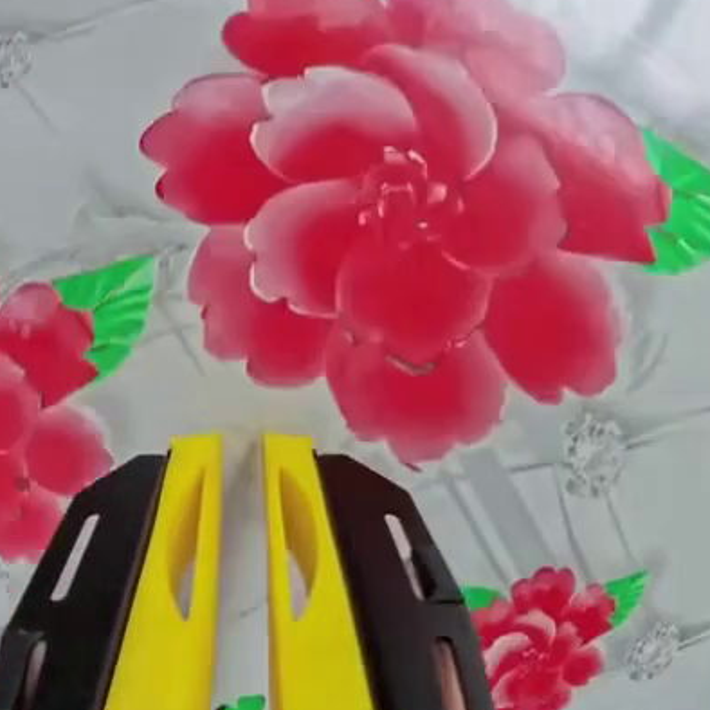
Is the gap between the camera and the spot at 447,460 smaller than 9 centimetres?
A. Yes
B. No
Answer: B
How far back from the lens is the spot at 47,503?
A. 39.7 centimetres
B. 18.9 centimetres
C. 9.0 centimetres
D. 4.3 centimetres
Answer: B
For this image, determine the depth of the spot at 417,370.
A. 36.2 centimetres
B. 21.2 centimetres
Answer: B
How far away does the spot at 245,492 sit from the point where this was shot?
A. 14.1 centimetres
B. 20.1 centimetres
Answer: B
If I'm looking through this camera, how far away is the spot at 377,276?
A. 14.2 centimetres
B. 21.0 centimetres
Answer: B
